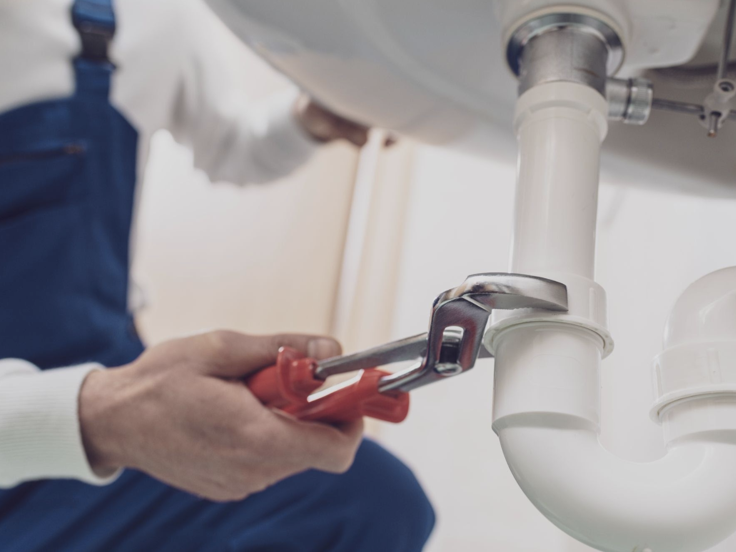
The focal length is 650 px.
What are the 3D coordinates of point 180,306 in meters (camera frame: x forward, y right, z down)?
(1.10, -0.31, 0.05)

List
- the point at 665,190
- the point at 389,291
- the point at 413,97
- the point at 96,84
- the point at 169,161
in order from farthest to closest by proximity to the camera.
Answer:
the point at 169,161
the point at 389,291
the point at 96,84
the point at 665,190
the point at 413,97

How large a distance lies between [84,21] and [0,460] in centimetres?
37

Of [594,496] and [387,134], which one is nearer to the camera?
[594,496]

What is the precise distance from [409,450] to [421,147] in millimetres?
496

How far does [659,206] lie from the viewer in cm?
62

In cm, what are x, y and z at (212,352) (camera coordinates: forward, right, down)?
(38, -9, 4)

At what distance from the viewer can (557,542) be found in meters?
0.66

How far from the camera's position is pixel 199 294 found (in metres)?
1.11

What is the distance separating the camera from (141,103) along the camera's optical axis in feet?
2.18

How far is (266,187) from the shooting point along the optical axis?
1.12 m

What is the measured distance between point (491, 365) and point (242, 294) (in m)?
0.51

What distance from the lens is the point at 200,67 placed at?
29.2 inches

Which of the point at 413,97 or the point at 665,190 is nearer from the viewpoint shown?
the point at 413,97

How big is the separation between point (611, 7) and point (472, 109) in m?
0.12

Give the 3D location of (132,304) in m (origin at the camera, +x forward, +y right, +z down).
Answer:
(0.69, -0.25, 0.03)

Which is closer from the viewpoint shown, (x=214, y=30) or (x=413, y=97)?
(x=413, y=97)

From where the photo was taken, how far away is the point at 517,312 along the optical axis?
237 mm

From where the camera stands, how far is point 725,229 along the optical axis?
19.8 inches

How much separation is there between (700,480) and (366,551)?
1.29 feet

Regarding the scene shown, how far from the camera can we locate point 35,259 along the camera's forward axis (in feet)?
1.88

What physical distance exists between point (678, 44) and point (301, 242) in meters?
0.88

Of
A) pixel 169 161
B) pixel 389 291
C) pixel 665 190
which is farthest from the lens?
pixel 169 161
